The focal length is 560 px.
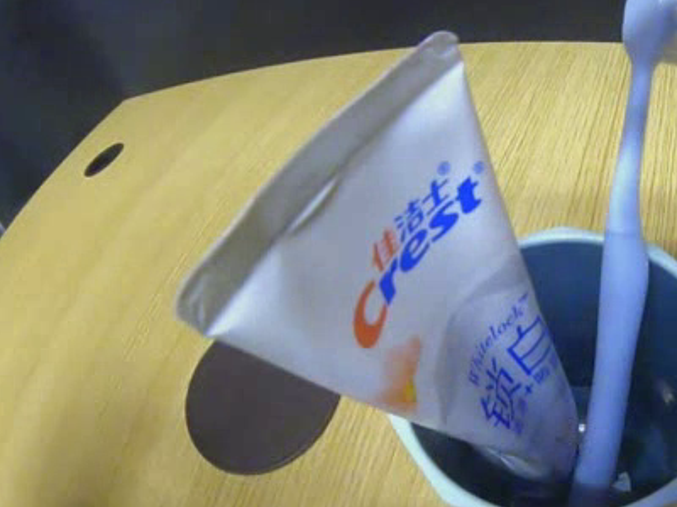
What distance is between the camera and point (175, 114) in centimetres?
56.1

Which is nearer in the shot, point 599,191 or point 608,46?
point 599,191

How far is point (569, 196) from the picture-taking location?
10.26 inches

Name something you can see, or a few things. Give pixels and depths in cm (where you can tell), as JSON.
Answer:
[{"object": "toothbrush", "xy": [627, 257]}, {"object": "toothpaste", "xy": [378, 266]}, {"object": "coaster", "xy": [254, 413], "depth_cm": 26.1}]

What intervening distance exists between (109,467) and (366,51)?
1.346 ft

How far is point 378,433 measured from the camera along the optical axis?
0.223m

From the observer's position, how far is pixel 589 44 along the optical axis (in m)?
0.339

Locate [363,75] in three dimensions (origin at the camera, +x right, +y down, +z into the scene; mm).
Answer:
(9, -166, 431)

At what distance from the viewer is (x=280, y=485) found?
0.229 m

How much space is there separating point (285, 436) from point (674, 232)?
0.216 metres

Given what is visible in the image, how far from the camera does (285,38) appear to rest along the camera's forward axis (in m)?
0.479

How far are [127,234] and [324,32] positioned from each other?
251mm

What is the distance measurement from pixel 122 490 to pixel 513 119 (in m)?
0.345

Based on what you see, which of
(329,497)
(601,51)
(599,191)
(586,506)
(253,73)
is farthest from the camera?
(253,73)

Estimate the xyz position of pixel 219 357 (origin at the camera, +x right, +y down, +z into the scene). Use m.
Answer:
(-0.070, 0.062, 0.297)

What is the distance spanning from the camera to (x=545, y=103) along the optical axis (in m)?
0.316

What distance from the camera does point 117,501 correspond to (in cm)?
27.0

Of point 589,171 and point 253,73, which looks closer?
point 589,171
